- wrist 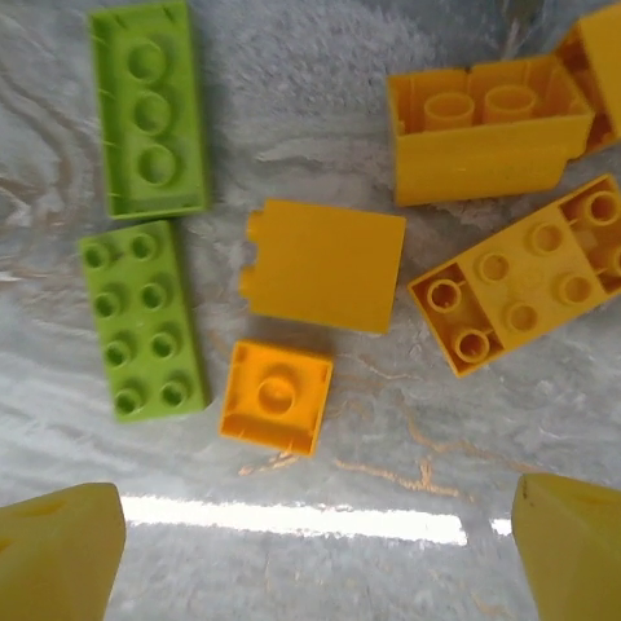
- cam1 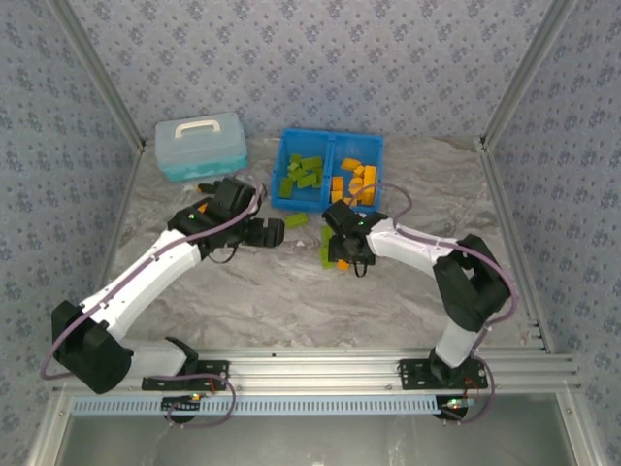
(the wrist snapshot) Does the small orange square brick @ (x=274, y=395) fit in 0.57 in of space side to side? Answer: nope
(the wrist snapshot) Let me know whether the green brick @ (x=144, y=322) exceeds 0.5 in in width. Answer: yep
